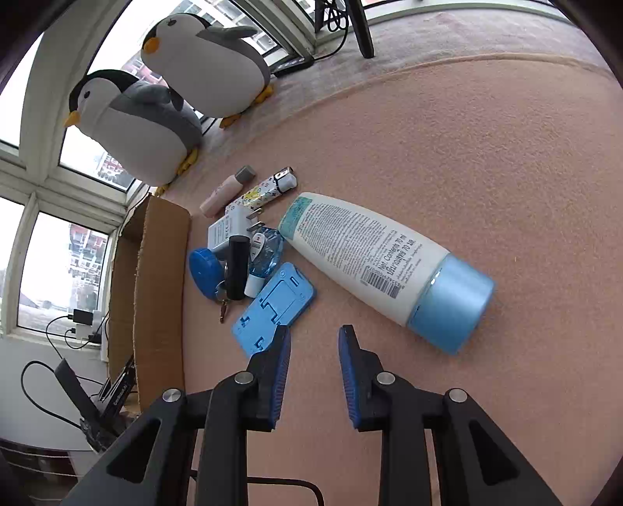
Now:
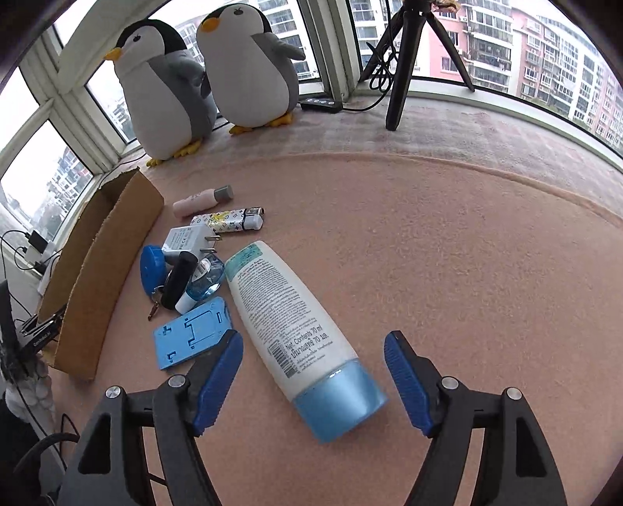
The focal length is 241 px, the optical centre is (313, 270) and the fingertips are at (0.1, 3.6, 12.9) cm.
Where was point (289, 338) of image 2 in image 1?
[379, 258]
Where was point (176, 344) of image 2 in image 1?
[260, 329]
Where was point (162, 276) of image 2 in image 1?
[219, 272]
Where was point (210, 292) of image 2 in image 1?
[274, 262]
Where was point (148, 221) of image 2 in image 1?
[182, 238]
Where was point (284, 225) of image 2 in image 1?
[318, 172]
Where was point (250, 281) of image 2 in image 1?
[313, 227]
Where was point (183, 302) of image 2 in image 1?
[251, 285]
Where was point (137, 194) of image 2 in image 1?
[159, 215]
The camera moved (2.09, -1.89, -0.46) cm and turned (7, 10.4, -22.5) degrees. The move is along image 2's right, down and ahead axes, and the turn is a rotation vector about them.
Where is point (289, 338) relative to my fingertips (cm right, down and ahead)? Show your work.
Same point in image 1: (379, 258)
Lens distortion: small
With the camera's turn undone = (379, 258) rotated by (-7, -10.4, 22.5) degrees = (329, 304)
Parallax in x = 329 - 289 = 40 px
Pixels from centre = 329 - 313 = 16 px
Depth = (focal length * move right - pixels from centre * move ahead) / parallax = (241 * 2.09 - 16 * (-0.46)) / 40 = (503.69 - (-7.36)) / 40 = 511.05 / 40 = 12.8 cm
Right of the camera = (x - centre x) * depth / focal length = (289 - 313) * 12.8 / 241 = -1.3 cm
Down from the camera = (y - centre y) * depth / focal length = (338 - 270) * 12.8 / 241 = 3.6 cm
From the fingertips = (right, down, depth) - fingertips = (-1.3, 3.6, 12.8) - (0.1, 3.6, 12.9) = (-1.4, 0.0, -0.1) cm
If I closed now, would that point be between the fingertips? yes
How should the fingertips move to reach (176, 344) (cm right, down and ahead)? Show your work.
Same point in image 1: (260, 329)
Lens distortion: too large to triangulate
Depth by eye ≈ 16.1 cm
Right of the camera ≈ -10.7 cm
Down from the camera ≈ 5.8 cm
From the fingertips = (right, down, depth) - fingertips = (-10.7, 5.8, 16.1) - (0.1, 3.6, 12.9) = (-10.8, 2.2, 3.2) cm
If I closed now, would that point be between the fingertips? no
